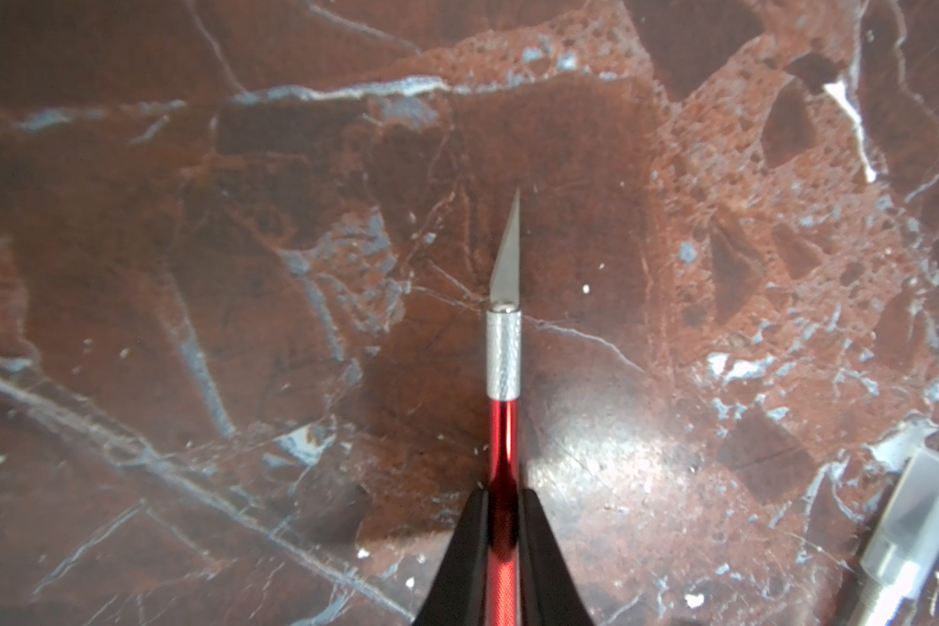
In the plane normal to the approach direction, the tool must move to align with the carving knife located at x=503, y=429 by 0 mm right and 23 mm up.
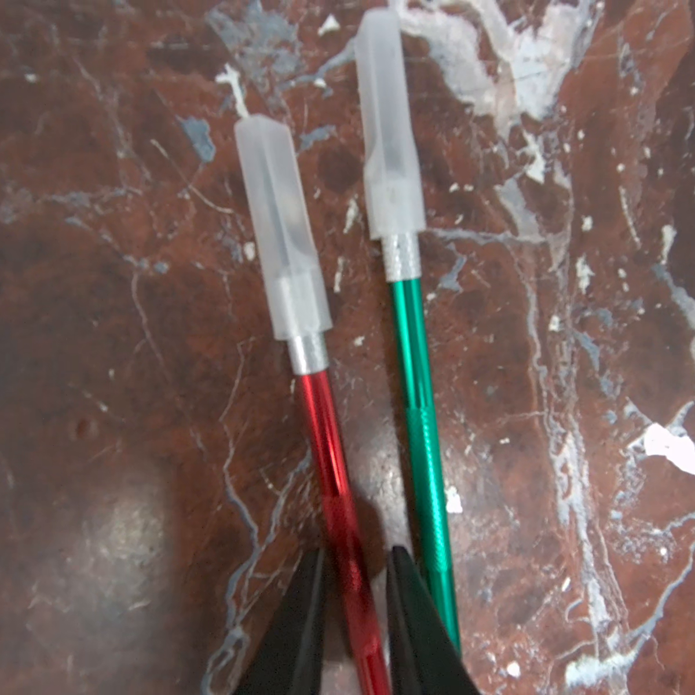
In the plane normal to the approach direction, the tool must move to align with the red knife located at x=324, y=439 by 7 mm left and 31 mm up.
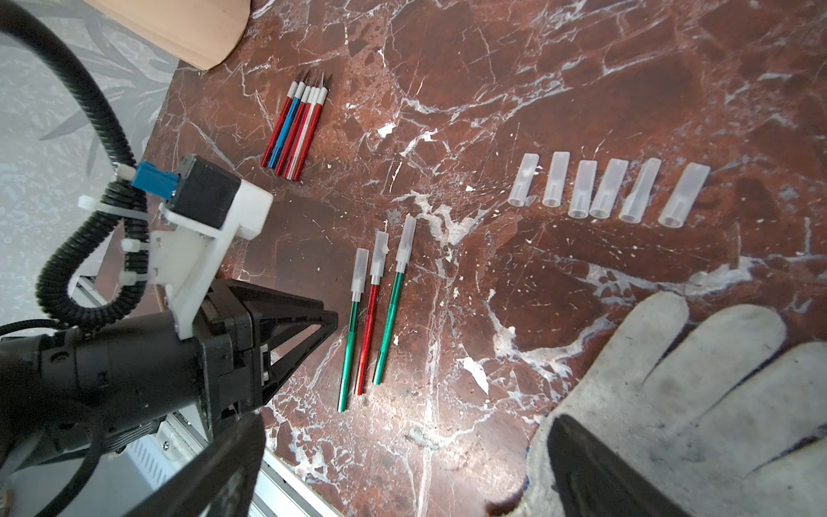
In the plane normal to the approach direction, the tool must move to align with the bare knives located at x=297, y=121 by 139 mm left and 70 mm up.
